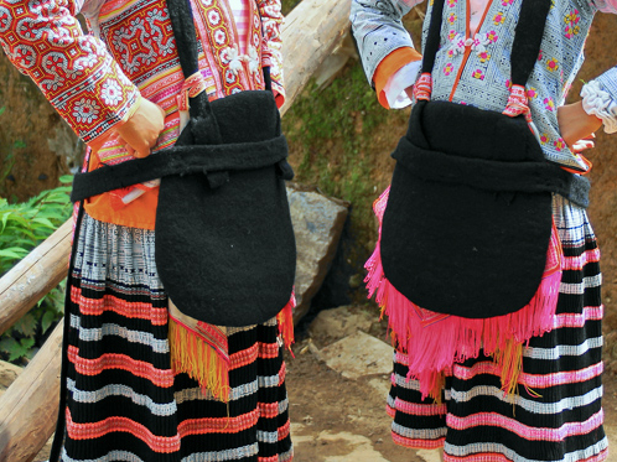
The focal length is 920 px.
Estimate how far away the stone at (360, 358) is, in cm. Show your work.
Opposite edges: (319, 359), (392, 347)
Physical size ≈ 28.5 cm
Size in the image = √((392 - 319)² + (359 - 347)²) = 74 px
Distance = focal length × physical size / size in the image = 920 × 28.5 / 74 = 354.3 cm
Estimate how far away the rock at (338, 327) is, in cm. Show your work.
Opposite edges: (309, 337), (378, 314)
Physical size ≈ 29.6 cm
Size in the image = √((378 - 309)² + (337 - 314)²) = 73 px
Distance = focal length × physical size / size in the image = 920 × 29.6 / 73 = 373.0 cm
